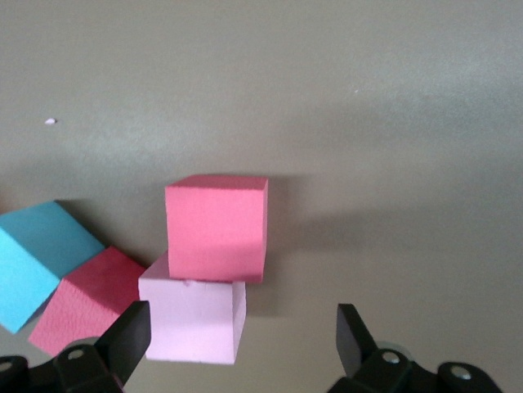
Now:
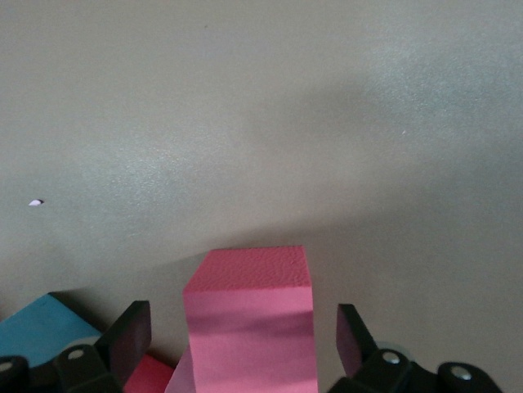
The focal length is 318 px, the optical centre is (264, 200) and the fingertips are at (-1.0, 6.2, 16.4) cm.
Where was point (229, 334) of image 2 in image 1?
[198, 225]
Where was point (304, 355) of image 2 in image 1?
[253, 252]
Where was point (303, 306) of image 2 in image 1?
[256, 205]
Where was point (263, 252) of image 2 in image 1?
[234, 177]
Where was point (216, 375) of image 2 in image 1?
[184, 256]
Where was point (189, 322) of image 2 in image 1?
[168, 212]
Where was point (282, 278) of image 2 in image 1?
[243, 187]
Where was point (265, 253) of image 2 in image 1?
[235, 178]
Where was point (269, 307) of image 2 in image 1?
[231, 204]
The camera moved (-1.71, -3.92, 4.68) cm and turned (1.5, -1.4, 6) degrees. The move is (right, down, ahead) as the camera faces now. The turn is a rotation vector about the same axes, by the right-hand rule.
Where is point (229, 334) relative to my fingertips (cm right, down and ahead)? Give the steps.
In image 1: (198, 225)
Lens distortion: small
Corrected for the turn = (198, 225) rotated by (-1.5, 1.4, -6) degrees = (209, 240)
Disparity in y = 240 - 334 = -94 px
Pixels from centre = 240 - 200 = 40 px
Depth = (focal length · move down - pixels from centre · move ahead) / disparity = (318 · (-3.92) - 40 · 4.68) / (-94) = (-1246.56 - 187.2) / (-94) = -1433.76 / (-94) = 15.3 cm
Right of the camera = (x - centre x) · depth / focal length = (229 - 264) · 15.3 / 318 = -1.7 cm
Down from the camera = (y - centre y) · depth / focal length = (334 - 200) · 15.3 / 318 = 6.4 cm
From the fingertips = (right, down, depth) - fingertips = (-1.7, 6.4, 15.3) - (-1.0, 6.2, 16.4) = (-0.7, 0.2, -1.1) cm
Is that point where the fingertips would close? yes
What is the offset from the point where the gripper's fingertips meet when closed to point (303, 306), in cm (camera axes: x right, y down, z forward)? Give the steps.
In image 1: (256, 205)
Lens distortion: small
Corrected for the turn = (256, 205) rotated by (-1.5, 1.4, -6) degrees = (265, 214)
Disparity in y = 214 - 306 = -92 px
Pixels from centre = 214 - 200 = 14 px
Depth = (focal length · move down - pixels from centre · move ahead) / disparity = (318 · (-3.92) - 14 · 4.68) / (-92) = (-1246.56 - 65.52) / (-92) = -1312.08 / (-92) = 14.3 cm
Right of the camera = (x - centre x) · depth / focal length = (303 - 264) · 14.3 / 318 = 1.8 cm
Down from the camera = (y - centre y) · depth / focal length = (306 - 200) · 14.3 / 318 = 4.8 cm
From the fingertips = (right, down, depth) - fingertips = (1.8, 4.8, 14.3) - (-1.0, 6.2, 16.4) = (2.8, -1.4, -2.1) cm
Is that point where the fingertips would close? maybe
